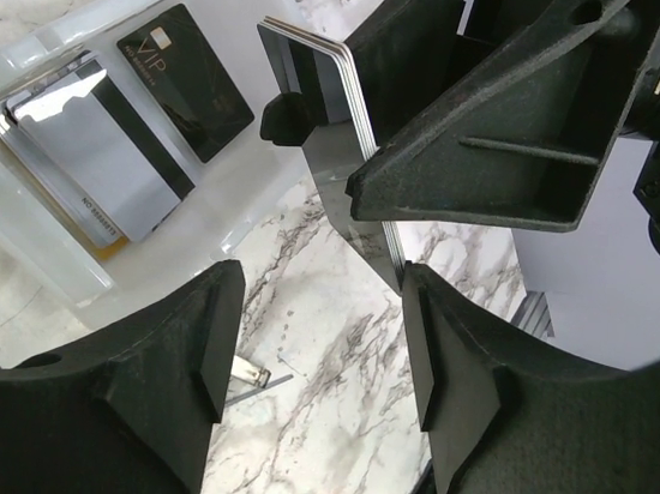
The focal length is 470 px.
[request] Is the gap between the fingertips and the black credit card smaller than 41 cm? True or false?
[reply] true
